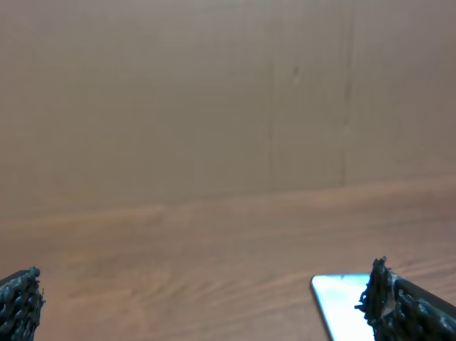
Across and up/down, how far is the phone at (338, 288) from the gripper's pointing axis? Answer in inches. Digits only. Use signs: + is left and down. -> (-6.5, 8.0)
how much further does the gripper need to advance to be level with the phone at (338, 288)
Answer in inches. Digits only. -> 7.9
